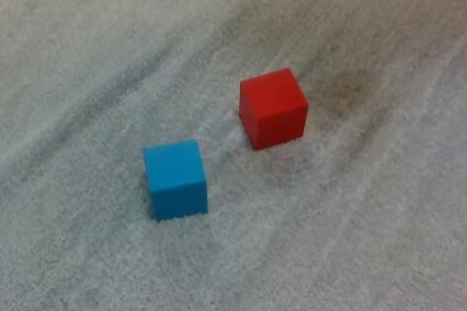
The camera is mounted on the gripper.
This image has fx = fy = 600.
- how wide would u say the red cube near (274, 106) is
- About 4.7 cm.
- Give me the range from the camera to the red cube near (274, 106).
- That's 40.6 cm.
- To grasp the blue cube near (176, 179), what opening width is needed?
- The blue cube near (176, 179): about 3.8 cm.
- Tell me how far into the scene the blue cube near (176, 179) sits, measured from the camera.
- That's 38.9 cm.
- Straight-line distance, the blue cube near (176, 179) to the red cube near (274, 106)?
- 8.5 cm
